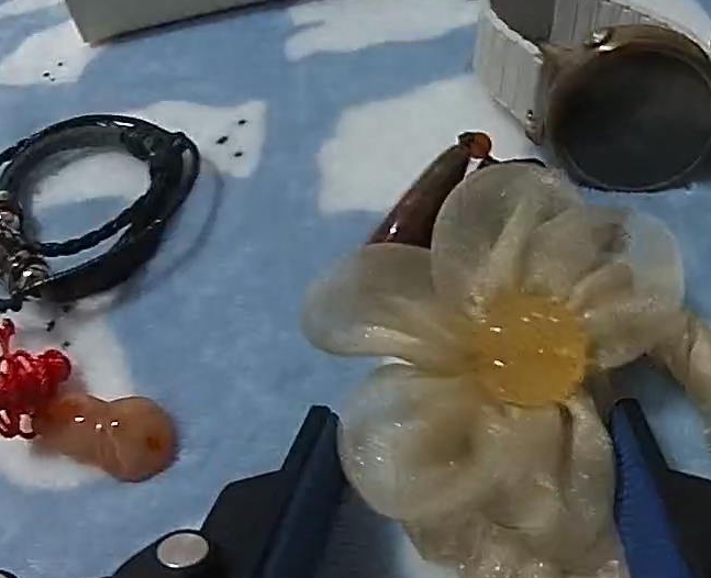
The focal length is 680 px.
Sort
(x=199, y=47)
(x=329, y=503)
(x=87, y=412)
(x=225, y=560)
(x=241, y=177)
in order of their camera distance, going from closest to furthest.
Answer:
(x=225, y=560) → (x=329, y=503) → (x=87, y=412) → (x=241, y=177) → (x=199, y=47)

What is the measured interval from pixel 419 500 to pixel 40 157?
0.16 meters

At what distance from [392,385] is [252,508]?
0.03 meters

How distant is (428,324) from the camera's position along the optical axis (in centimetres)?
10.9

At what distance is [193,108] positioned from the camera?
0.20 metres

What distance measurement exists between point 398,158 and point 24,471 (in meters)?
0.12

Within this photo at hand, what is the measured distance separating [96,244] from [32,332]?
29mm

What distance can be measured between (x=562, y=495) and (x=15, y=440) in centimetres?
11.8

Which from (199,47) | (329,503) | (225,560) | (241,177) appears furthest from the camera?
(199,47)

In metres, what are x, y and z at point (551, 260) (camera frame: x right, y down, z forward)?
(0.033, -0.005, 0.112)

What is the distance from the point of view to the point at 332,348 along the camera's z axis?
115 millimetres

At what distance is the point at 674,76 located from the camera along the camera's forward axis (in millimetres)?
133

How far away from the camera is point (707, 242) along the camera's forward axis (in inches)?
5.43

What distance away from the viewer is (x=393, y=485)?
98 mm

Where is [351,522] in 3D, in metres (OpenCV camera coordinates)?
(-0.002, 0.041, 0.116)

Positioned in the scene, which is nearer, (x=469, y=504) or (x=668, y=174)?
(x=469, y=504)

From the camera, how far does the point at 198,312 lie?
152 mm

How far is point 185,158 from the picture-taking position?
0.18 metres

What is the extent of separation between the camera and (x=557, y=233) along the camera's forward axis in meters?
0.11

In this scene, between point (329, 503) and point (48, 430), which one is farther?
point (48, 430)

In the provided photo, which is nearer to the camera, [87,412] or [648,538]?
[648,538]

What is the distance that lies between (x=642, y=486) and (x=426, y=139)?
0.11m

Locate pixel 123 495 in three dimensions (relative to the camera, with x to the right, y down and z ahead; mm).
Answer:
(-48, 41, 128)
